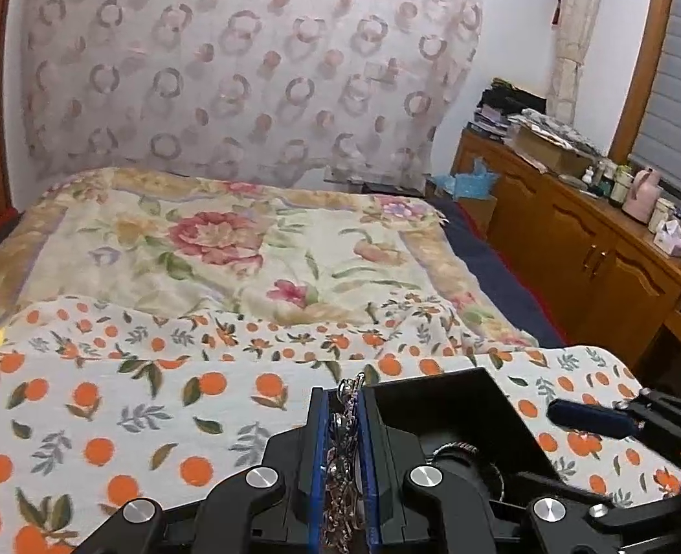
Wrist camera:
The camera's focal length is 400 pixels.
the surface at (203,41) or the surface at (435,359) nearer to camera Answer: The surface at (435,359)
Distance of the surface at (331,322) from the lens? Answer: 2.6 feet
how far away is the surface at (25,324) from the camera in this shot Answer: 1.3 feet
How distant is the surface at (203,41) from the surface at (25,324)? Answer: 5.4 feet
